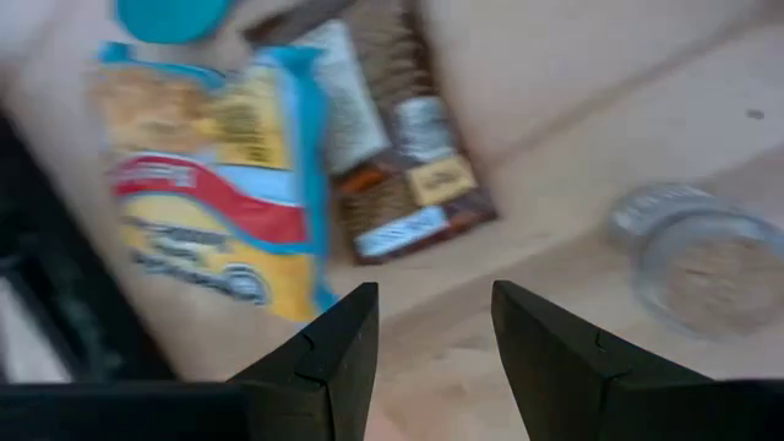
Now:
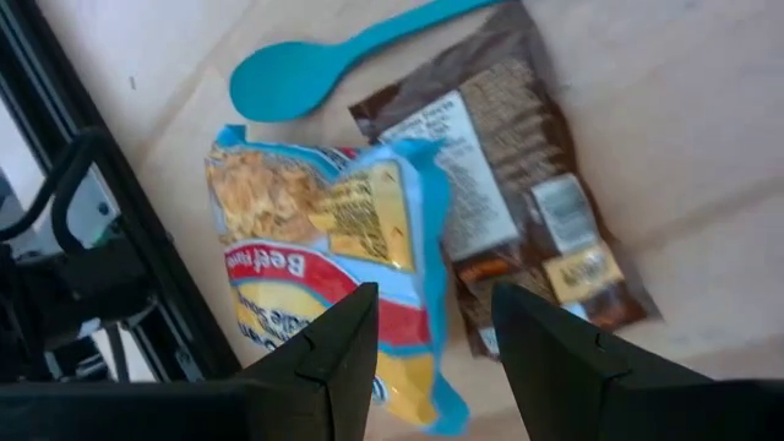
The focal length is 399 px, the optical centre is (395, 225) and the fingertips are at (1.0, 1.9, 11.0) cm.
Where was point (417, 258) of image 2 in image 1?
[294, 160]
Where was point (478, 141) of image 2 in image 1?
[356, 64]
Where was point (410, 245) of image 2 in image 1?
[289, 148]
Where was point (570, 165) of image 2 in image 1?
[433, 87]
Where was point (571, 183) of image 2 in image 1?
[434, 102]
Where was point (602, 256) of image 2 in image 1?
[457, 166]
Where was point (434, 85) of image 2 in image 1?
[318, 13]
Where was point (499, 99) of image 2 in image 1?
[373, 27]
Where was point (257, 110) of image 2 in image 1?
[147, 30]
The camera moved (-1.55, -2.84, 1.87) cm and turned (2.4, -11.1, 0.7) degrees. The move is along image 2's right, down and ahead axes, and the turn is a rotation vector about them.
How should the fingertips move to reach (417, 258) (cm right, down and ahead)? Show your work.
In image 1: (294, 160)
Lens distortion: small
Without the rotation = (294, 160) rotated by (-2.4, 11.1, -0.7) degrees = (373, 179)
Disparity in y = 179 - 258 = -79 px
Pixels from centre = 179 - 225 = -46 px
Depth = (focal length · move down - pixels from centre · move ahead) / disparity = (399 · (-2.84) - (-46) · 1.87) / (-79) = (-1133.16 - (-86.02)) / (-79) = -1047.14 / (-79) = 13.3 cm
Right of the camera = (x - centre x) · depth / focal length = (417 - 395) · 13.3 / 399 = 0.7 cm
Down from the camera = (y - centre y) · depth / focal length = (258 - 225) · 13.3 / 399 = 1.1 cm
Offset = (right, down, depth) - fingertips = (0.7, 1.1, 13.3) - (1.0, 1.9, 11.0) = (-0.3, -0.8, 2.3) cm
Between the fingers? no
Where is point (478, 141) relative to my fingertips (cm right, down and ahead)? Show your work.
In image 1: (356, 64)
Lens distortion: small
Without the rotation = (356, 64) rotated by (-2.4, 11.1, -0.7) degrees = (432, 83)
Disparity in y = 83 - 141 = -58 px
Pixels from centre = 83 - 225 = -142 px
Depth = (focal length · move down - pixels from centre · move ahead) / disparity = (399 · (-2.84) - (-142) · 1.87) / (-58) = (-1133.16 - (-265.54)) / (-58) = -867.62 / (-58) = 15.0 cm
Right of the camera = (x - centre x) · depth / focal length = (478 - 395) · 15.0 / 399 = 3.1 cm
Down from the camera = (y - centre y) · depth / focal length = (141 - 225) · 15.0 / 399 = -3.2 cm
Offset = (right, down, depth) - fingertips = (3.1, -3.2, 15.0) - (1.0, 1.9, 11.0) = (2.1, -5.1, 4.0) cm
Between the fingers? no
